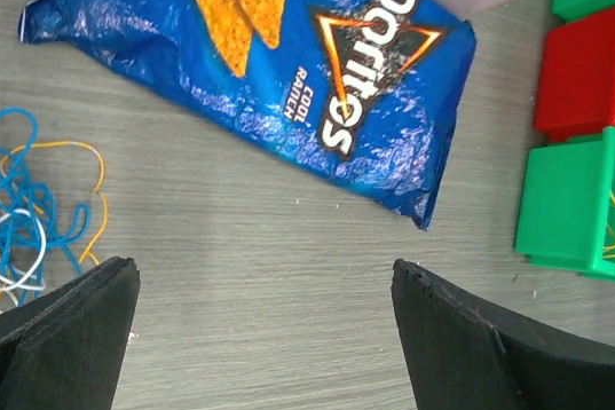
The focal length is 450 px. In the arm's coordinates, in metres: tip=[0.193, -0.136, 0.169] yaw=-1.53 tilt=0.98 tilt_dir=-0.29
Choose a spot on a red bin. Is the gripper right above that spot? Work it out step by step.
Red bin: at (586, 92)
Spot straight below the gripper: (161, 251)
Error right in the picture ≈ 0.354 m
Error up in the picture ≈ 0.136 m
Picture right, in the arm's axes = (cos(yaw), sin(yaw)) = (cos(-1.53), sin(-1.53)) = (0.041, -0.999)
Picture up, in the arm's axes = (-sin(yaw), cos(yaw)) = (0.999, 0.041)
Move = error right * picture right + error up * picture up = 0.354 * (0.041, -0.999) + 0.136 * (0.999, 0.041) = (0.150, -0.348) m
Target = tip + move = (0.193, -0.136) + (0.150, -0.348) = (0.343, -0.484) m
Distance to move = sqrt(0.150^2 + (-0.348)^2) = 0.379 m
Lined up (within 0.02 m)? 0.379 >= 0.02, so no
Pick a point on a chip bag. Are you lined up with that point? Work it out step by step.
Chip bag: at (299, 44)
Spot straight below the gripper: (161, 251)
Error right in the picture ≈ 0.084 m
Error up in the picture ≈ 0.139 m
Picture right, in the arm's axes = (cos(yaw), sin(yaw)) = (cos(-1.53), sin(-1.53)) = (0.041, -0.999)
Picture up, in the arm's axes = (-sin(yaw), cos(yaw)) = (0.999, 0.041)
Move = error right * picture right + error up * picture up = 0.084 * (0.041, -0.999) + 0.139 * (0.999, 0.041) = (0.142, -0.078) m
Target = tip + move = (0.193, -0.136) + (0.142, -0.078) = (0.335, -0.214) m
Distance to move = sqrt(0.142^2 + (-0.078)^2) = 0.162 m
Lined up (within 0.02 m)? 0.162 >= 0.02, so no
